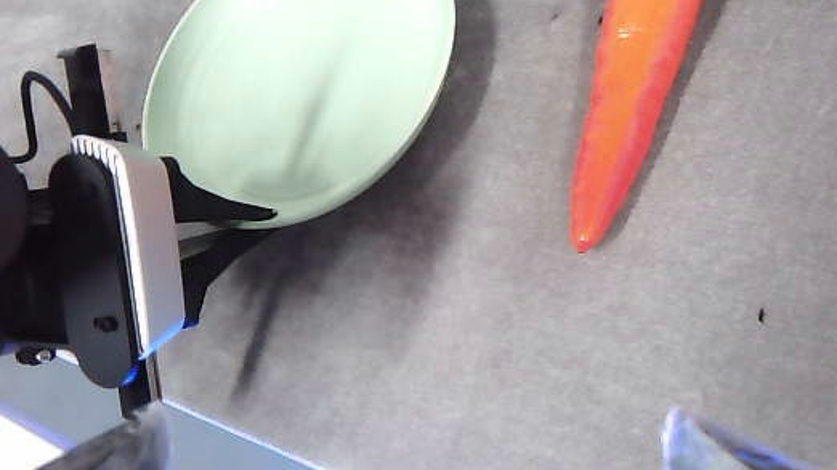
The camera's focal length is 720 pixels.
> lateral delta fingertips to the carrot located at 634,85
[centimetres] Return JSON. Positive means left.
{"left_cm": -9}
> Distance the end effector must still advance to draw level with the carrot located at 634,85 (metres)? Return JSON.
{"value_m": 0.21}
